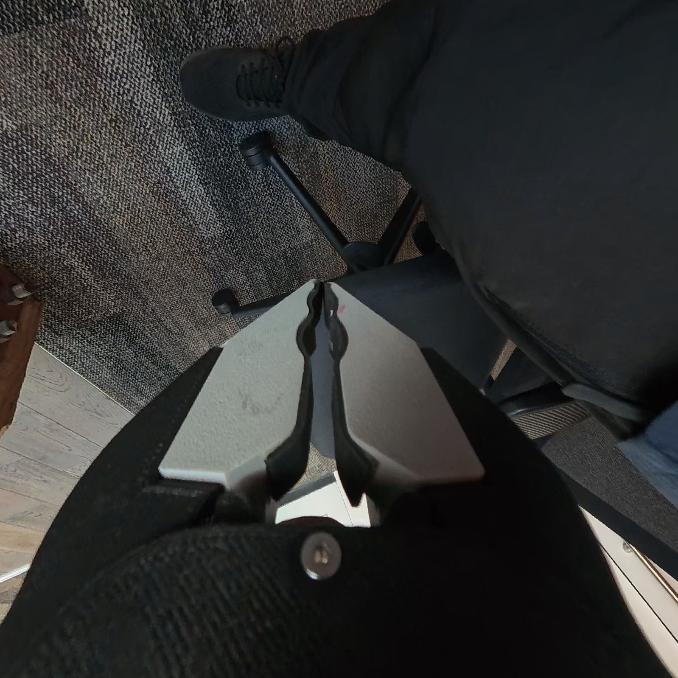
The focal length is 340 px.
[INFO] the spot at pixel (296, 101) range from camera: 52 centimeters
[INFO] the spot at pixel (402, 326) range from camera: 48 centimeters
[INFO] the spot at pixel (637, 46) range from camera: 18 centimeters
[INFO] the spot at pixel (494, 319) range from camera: 30 centimeters
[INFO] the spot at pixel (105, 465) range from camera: 7 centimeters
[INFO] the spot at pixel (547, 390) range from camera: 29 centimeters
